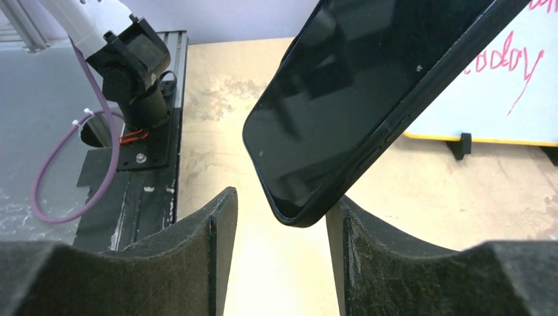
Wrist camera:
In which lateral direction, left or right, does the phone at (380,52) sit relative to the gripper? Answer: Right
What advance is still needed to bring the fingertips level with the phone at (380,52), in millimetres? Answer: Roughly 12 millimetres
